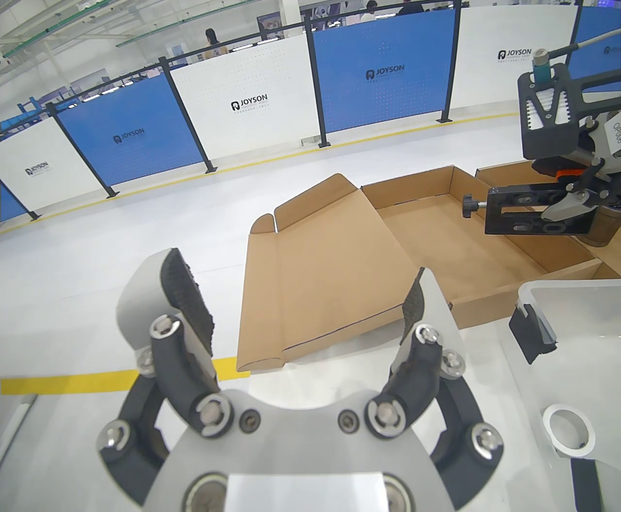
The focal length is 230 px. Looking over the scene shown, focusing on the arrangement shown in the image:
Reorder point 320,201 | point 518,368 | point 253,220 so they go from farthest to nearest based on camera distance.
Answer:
point 253,220 → point 320,201 → point 518,368

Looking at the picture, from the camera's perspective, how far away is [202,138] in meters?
2.591

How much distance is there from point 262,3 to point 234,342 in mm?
3517

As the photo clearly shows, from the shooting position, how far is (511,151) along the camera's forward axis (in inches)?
71.36

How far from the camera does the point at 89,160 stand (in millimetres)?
2586

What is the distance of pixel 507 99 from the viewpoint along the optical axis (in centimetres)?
253.3

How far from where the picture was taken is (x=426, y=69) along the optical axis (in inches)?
89.97

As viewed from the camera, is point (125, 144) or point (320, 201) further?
point (125, 144)

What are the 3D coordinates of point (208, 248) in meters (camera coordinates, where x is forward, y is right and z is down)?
(1.610, -0.643, -0.051)

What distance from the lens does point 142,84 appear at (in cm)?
218.9

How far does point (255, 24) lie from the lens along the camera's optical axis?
8.340 feet

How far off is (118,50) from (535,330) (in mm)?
4306

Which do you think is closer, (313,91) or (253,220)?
(253,220)

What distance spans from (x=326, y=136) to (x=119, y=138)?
2352 mm

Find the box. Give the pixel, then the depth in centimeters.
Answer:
(465, 243), 40.0 centimeters

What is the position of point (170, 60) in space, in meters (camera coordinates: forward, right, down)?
(2.159, -1.289, -1.930)

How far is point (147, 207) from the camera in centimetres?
231.8

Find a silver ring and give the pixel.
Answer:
(567,430)

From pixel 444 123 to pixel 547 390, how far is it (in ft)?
10.061
